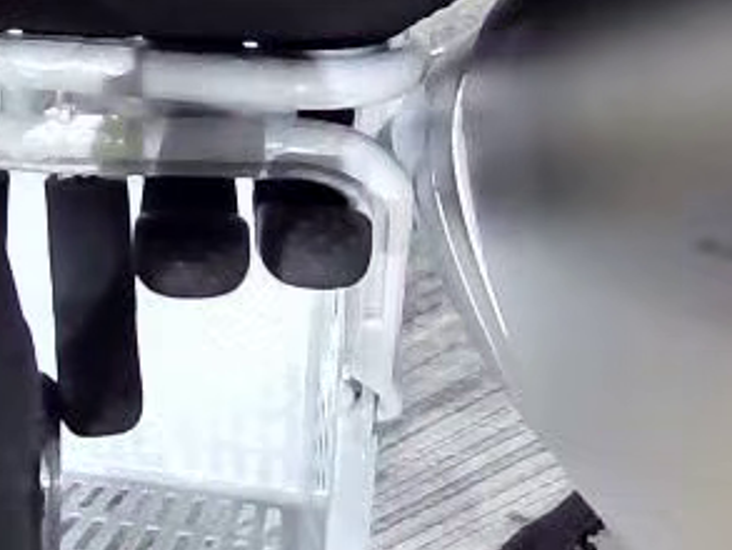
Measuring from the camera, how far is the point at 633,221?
0.083m

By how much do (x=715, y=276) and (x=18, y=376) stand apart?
0.065 metres

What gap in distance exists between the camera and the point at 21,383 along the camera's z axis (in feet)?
0.230

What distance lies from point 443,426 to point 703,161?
2.049ft

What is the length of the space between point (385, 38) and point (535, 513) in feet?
2.202

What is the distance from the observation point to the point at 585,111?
8.4cm

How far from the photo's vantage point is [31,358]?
7.3cm

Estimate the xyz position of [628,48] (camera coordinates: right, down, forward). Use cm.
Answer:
(2.6, -2.3, 7.9)

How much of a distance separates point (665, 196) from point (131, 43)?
0.056 meters

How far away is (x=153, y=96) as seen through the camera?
0.084 metres

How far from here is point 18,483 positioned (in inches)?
2.83

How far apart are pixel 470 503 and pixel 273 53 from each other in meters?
0.662

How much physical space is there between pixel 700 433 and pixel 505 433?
0.614 metres

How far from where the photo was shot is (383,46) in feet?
0.276

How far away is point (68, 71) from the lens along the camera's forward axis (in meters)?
0.080

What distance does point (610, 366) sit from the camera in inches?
3.60

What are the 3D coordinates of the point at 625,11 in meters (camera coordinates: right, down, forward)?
(0.026, -0.027, 0.079)

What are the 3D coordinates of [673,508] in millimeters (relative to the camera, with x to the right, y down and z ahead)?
(31, 24, 92)
